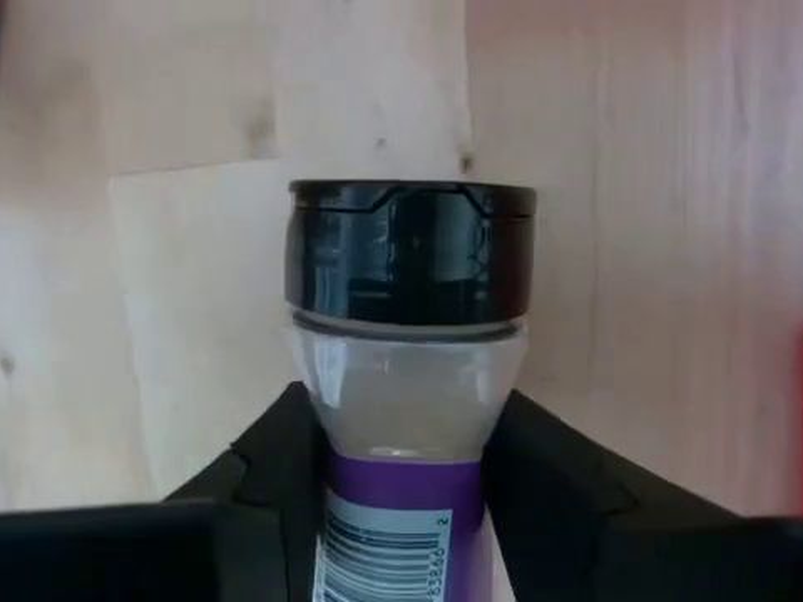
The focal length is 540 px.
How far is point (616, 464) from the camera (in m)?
0.070
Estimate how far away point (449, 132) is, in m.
0.126
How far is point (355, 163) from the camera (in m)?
0.130
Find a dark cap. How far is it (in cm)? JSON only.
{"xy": [407, 249], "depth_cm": 7.5}
